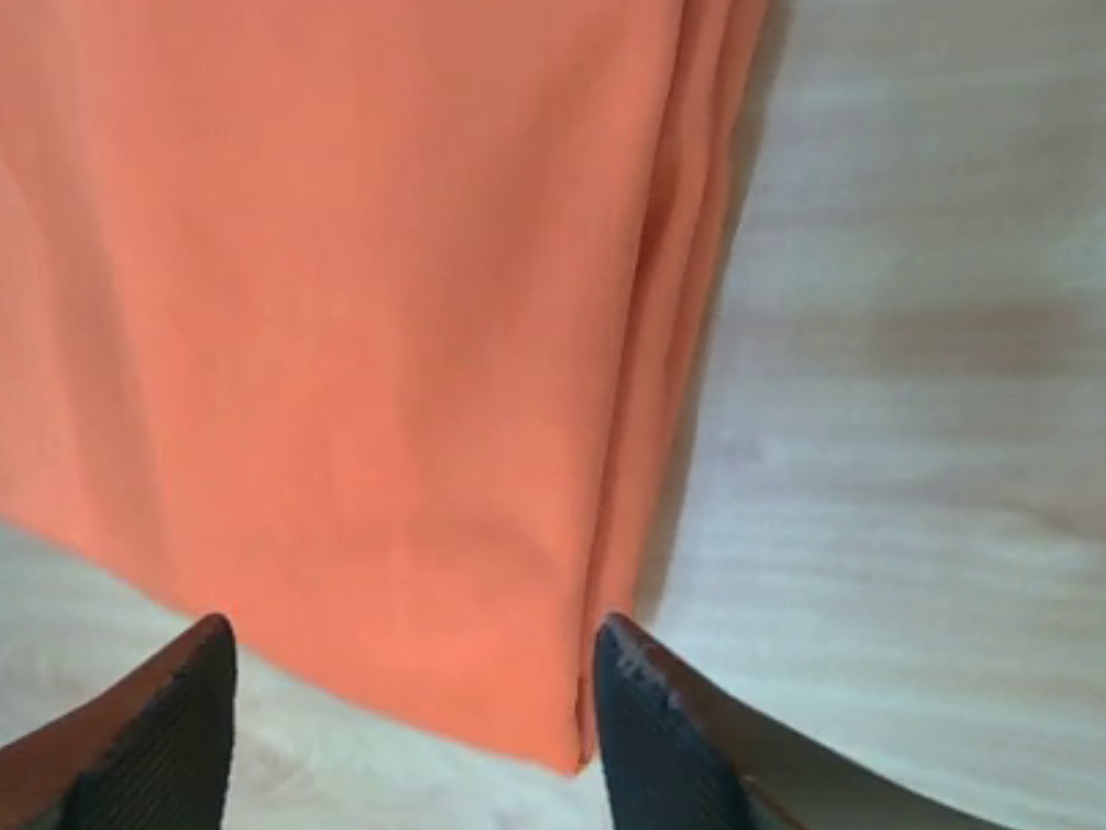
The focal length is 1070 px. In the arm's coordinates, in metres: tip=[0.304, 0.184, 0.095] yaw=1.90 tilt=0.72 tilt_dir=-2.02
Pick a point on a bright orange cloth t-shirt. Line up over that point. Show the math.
Bright orange cloth t-shirt: pixel (291, 184)
Spot straight below the gripper: (593, 513)
Error right in the image ≈ -0.068 m
Error up in the image ≈ 0.056 m
Image right, in the arm's axes = (cos(yaw), sin(yaw)) = (cos(1.90), sin(1.90)) = (-0.323, 0.946)
Image up, in the arm's axes = (-sin(yaw), cos(yaw)) = (-0.946, -0.323)
Move = error right * image right + error up * image up = -0.068 * (-0.323, 0.946) + 0.056 * (-0.946, -0.323) = (-0.031, -0.082) m
Goal = tip + move = (0.304, 0.184) + (-0.031, -0.082) = (0.273, 0.102) m
Length of the move = sqrt((-0.031)^2 + (-0.082)^2) = 0.088 m
Lined up to begin with (within 0.02 m)? 0.088 >= 0.02, so no
